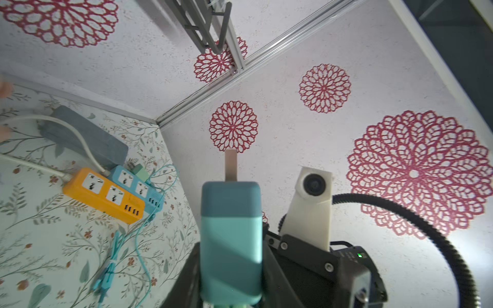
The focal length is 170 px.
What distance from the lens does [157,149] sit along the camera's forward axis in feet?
2.067

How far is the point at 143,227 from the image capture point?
0.435 m

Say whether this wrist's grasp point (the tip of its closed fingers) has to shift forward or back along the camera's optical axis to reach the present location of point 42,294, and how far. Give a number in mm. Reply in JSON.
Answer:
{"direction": "forward", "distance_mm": 149}

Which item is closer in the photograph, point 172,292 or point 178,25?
point 172,292

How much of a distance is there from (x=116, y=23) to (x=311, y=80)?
595mm

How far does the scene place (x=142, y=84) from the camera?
1.733 ft

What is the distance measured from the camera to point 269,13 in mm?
511

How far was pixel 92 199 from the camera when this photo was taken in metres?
0.335

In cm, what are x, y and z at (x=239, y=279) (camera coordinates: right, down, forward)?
(0.2, 4.8, 7.0)

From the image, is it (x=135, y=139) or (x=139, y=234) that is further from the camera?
(x=135, y=139)

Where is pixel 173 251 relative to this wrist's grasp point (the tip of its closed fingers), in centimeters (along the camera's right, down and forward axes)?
(-17.2, 21.5, 39.5)

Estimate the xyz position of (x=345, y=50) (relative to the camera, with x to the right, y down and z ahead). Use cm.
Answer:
(39.0, -33.7, 60.6)

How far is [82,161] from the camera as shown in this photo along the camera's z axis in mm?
373

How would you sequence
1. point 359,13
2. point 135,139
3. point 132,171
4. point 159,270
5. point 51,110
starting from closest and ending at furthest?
point 51,110 → point 159,270 → point 132,171 → point 135,139 → point 359,13

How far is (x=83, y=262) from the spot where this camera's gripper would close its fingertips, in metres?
0.360

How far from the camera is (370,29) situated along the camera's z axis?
1.924 ft

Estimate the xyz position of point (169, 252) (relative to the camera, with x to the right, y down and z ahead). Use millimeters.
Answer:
(-180, 258, 477)

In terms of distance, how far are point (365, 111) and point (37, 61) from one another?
0.875 metres

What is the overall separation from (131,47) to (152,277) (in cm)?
51.0

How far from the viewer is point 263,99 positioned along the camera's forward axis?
26.81 inches

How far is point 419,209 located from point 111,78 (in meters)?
0.976

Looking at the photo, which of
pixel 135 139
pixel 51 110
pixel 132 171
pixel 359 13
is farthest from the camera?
pixel 359 13

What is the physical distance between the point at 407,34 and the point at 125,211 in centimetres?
95.2

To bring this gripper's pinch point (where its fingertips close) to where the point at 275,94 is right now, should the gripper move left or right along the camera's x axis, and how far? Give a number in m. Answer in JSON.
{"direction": "right", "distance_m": 0.159}

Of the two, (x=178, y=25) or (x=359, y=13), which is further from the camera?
(x=359, y=13)

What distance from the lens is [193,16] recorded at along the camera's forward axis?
323 millimetres

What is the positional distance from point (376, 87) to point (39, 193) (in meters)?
0.898
